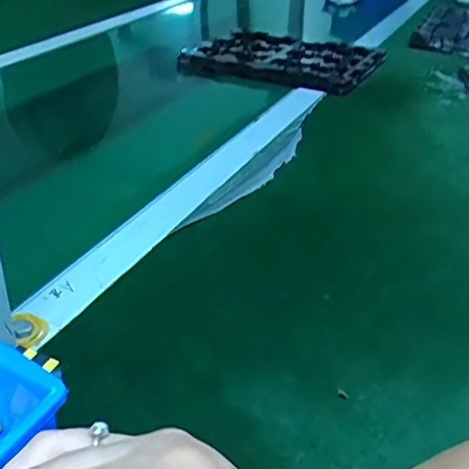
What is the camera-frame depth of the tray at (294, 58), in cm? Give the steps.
Edges: (182, 49), (371, 74)
Actual size across the view ≈ 29.2 cm
Apparent size = sqrt((371 - 182)^2 + (74 - 49)^2) = 191 px
Focal length ≈ 600 px
Distance = focal length * actual size / apparent size = 600 * 29.2 / 191 = 91.7 cm
